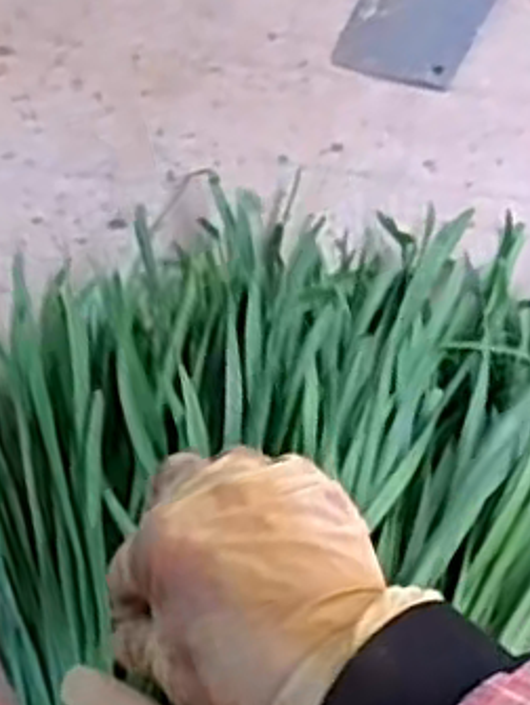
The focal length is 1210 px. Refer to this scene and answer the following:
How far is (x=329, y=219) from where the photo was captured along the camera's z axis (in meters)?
0.712

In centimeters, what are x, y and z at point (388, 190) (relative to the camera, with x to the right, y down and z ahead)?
(7.4, -9.5, 74.0)

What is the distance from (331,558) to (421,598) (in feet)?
0.102

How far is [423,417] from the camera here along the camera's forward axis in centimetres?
54.1

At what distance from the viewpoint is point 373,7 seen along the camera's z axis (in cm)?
88.9

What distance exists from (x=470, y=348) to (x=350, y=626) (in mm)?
291

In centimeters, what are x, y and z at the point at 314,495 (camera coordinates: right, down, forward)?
(1.6, 4.7, 39.4)

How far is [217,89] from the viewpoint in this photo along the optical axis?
81.1 centimetres

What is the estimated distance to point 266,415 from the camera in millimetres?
508

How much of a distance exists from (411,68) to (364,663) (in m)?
0.586

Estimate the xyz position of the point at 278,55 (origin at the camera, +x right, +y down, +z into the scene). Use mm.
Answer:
(10, -197, 850)

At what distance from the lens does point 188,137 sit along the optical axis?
2.520 ft

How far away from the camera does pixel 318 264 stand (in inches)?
26.76

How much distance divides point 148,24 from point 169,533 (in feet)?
1.890

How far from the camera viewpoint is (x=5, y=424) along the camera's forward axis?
552 mm

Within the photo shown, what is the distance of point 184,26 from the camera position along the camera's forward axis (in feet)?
2.848

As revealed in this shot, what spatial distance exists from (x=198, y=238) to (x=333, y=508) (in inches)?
13.27
